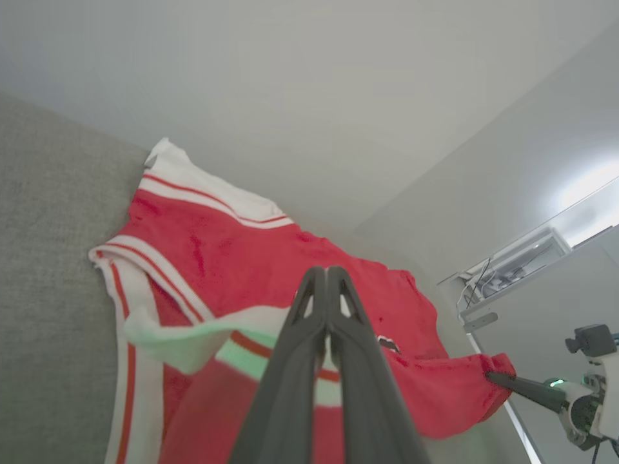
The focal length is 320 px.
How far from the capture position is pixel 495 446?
1.315 ft

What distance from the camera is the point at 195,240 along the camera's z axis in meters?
0.264

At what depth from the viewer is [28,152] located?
228mm

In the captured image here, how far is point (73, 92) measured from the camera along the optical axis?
1.211 ft

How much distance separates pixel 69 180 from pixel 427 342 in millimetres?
442

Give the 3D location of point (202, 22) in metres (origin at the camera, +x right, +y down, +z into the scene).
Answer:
(-0.122, -0.240, 0.354)

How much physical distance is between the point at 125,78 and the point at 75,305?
30.7 cm

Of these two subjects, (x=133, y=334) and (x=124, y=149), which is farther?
(x=124, y=149)

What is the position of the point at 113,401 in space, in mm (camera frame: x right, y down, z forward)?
(-101, 88, 169)

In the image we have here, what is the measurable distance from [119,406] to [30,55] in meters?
0.374

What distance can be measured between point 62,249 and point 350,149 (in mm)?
481

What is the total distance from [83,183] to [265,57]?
0.909ft

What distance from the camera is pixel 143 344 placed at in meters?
0.191

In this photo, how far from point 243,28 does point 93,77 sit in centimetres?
18.3

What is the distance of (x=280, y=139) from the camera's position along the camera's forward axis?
51.9 cm

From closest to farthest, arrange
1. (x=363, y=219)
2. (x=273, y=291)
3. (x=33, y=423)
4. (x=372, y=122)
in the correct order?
(x=33, y=423) → (x=273, y=291) → (x=372, y=122) → (x=363, y=219)

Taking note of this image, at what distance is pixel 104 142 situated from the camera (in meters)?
0.286

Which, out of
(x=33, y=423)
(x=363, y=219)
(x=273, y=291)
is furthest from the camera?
(x=363, y=219)

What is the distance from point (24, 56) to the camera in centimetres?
32.6

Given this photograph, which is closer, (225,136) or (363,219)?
(225,136)

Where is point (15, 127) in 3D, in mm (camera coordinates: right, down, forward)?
(-218, -78, 234)

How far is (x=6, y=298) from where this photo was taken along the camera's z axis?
0.545ft

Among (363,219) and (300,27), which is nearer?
(300,27)
